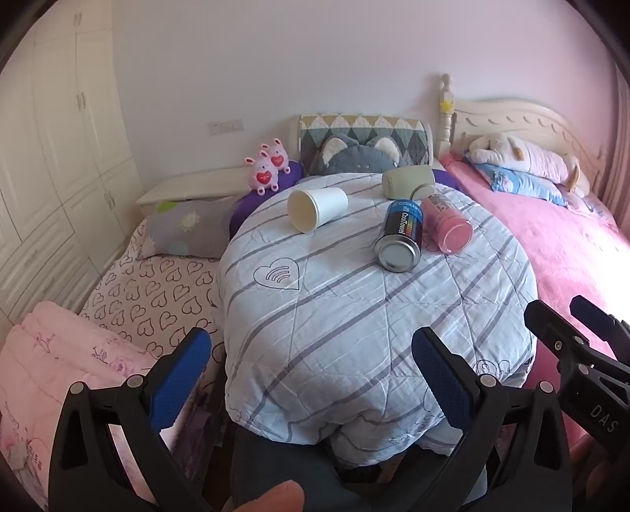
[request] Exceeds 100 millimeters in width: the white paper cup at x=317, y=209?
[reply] no
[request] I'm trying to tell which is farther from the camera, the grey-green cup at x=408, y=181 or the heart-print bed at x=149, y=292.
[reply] the heart-print bed
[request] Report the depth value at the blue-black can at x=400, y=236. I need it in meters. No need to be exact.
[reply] around 0.29 meters
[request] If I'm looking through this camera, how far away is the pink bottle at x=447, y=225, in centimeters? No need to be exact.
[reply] around 32 centimeters
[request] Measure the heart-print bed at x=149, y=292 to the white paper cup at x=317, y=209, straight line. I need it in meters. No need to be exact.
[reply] around 0.95 meters
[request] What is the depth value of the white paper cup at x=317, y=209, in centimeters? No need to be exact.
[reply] around 37 centimeters
